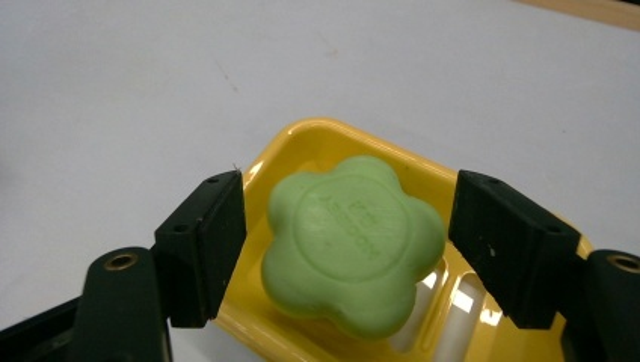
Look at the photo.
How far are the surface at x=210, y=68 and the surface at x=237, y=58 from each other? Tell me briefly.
~2.0 cm
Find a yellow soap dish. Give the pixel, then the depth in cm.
x=320, y=139, 14.8 cm
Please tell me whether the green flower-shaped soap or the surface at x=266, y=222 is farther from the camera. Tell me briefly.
the surface at x=266, y=222
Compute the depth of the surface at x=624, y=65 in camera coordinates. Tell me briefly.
It's about 20.7 cm away.
